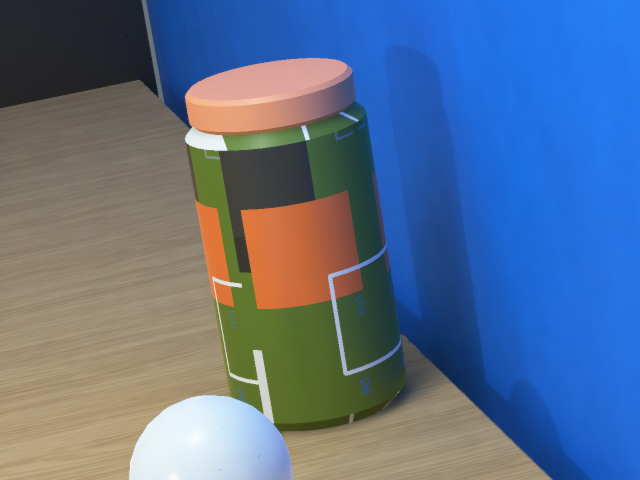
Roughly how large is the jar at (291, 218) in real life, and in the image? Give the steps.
Actual size ≈ 15.9 cm
Opposite edges: (264, 63), (328, 427)
Size in pixels = √((328 − 264)² + (427 − 63)²) = 370 px
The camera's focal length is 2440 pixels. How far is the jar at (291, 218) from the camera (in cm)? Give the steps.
Depth = focal length × actual size / size in pixels = 2440 × 15.9 / 370 = 104.9 cm
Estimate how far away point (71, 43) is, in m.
1.770
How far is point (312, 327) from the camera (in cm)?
102.0
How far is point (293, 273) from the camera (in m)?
1.013
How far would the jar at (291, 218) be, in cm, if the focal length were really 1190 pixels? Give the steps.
Depth = focal length × actual size / size in pixels = 1190 × 15.9 / 370 = 51.1 cm
